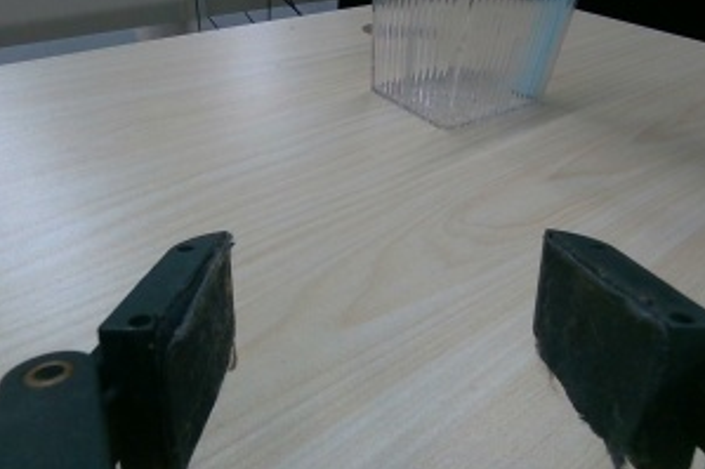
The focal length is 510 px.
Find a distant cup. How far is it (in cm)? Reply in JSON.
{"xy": [460, 43], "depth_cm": 28.5}
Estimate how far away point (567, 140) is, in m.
0.32
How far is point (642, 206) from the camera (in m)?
0.26
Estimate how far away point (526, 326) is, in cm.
19.3
